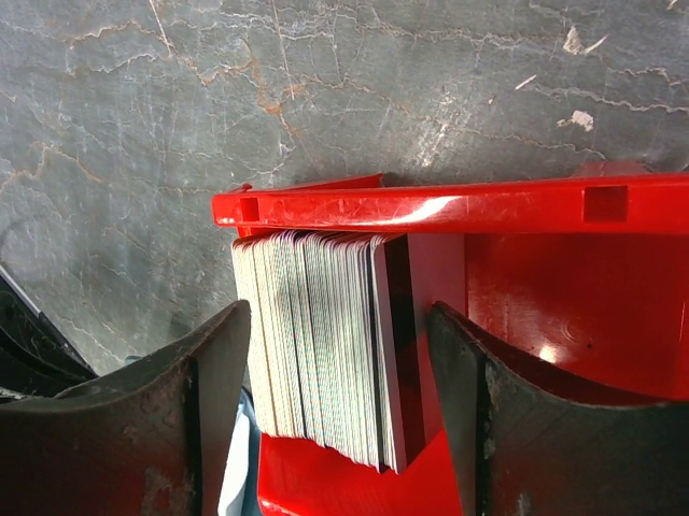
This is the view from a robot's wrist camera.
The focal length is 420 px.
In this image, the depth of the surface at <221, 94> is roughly 0.22 metres.
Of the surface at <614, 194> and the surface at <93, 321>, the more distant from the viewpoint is the surface at <93, 321>.
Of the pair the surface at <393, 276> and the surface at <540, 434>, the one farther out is the surface at <393, 276>.
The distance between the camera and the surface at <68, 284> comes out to 0.37 metres.
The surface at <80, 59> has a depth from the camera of 0.28 metres.
